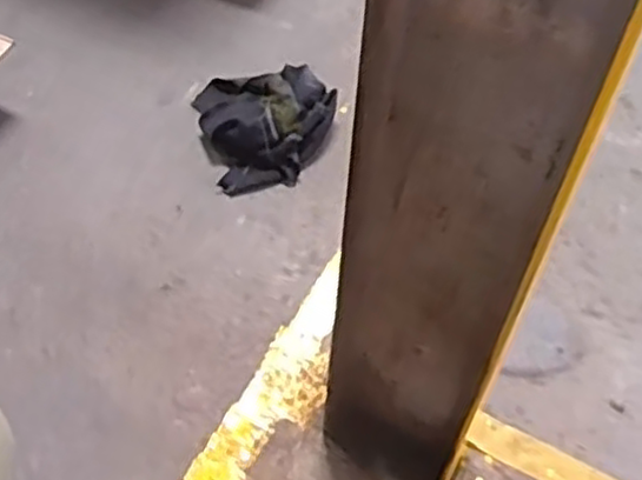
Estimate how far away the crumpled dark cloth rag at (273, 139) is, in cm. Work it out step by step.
Edge pixels: (191, 108), (337, 108)
Real size ≈ 23.6 cm
Apparent size = 337 - 191 = 146 px
Focal length ≈ 800 px
Depth = focal length * real size / apparent size = 800 * 23.6 / 146 = 129.3 cm
